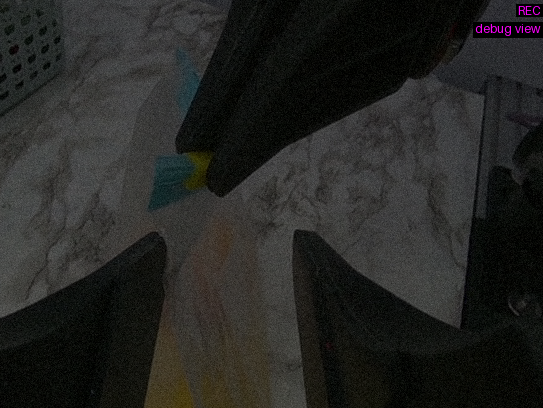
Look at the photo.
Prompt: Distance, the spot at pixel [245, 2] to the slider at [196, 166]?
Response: 0.047 metres

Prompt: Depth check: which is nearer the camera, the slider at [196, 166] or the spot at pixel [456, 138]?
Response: the slider at [196, 166]

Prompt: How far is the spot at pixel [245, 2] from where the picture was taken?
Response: 0.128 metres

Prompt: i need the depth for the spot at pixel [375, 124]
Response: 0.600 metres

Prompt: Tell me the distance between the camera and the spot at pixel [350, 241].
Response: 0.471 metres

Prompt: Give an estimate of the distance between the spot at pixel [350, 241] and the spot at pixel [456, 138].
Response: 0.236 metres

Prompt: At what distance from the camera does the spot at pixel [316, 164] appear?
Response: 0.534 metres

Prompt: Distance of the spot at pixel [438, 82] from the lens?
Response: 0.689 metres

